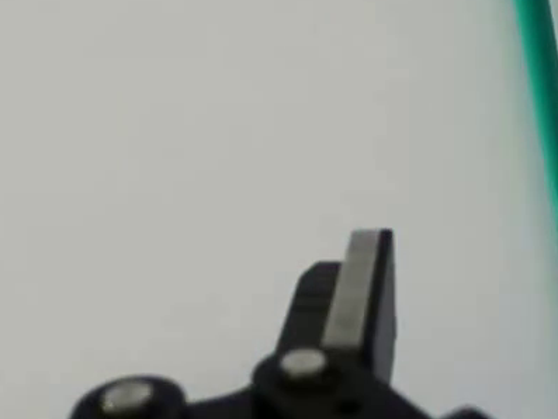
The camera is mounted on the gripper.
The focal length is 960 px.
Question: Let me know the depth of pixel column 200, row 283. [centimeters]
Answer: 31.2

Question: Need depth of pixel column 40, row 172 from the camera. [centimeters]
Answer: 29.1

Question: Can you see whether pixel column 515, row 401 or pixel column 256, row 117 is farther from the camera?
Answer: pixel column 515, row 401

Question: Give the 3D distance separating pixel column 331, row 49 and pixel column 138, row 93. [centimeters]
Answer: 5.4

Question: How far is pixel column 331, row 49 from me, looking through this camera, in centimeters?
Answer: 26.7

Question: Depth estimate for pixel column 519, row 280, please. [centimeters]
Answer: 31.0

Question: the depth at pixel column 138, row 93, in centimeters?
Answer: 27.6

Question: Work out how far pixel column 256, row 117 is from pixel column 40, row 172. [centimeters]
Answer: 6.3

